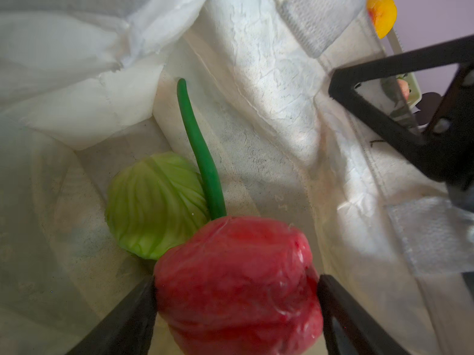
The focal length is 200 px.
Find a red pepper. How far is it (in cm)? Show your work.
Location: (240, 258)
Edges: (156, 298), (317, 284)
Apparent span = sqrt((317 - 156)^2 + (298 - 284)^2) = 162 px
Physical span ≈ 6.8 cm
Distance = focal length * physical span / apparent span = 200 * 6.8 / 162 = 8.4 cm
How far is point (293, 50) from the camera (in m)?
0.121
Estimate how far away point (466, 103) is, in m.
0.095
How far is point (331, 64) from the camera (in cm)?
12.9
